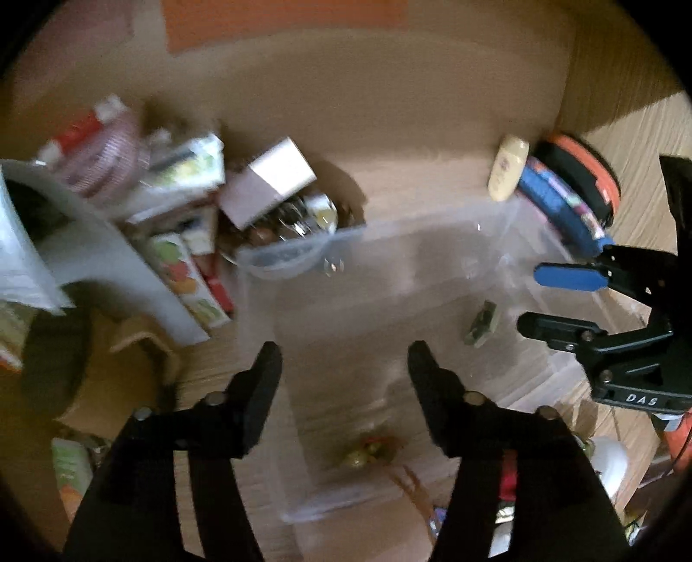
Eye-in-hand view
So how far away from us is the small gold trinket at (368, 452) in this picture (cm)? 15.4 cm
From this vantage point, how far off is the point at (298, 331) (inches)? 8.4 in
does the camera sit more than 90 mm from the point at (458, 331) yes
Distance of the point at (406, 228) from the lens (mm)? 191 mm
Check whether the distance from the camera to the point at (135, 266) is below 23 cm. yes
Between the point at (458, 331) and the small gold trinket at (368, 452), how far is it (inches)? 4.9 in
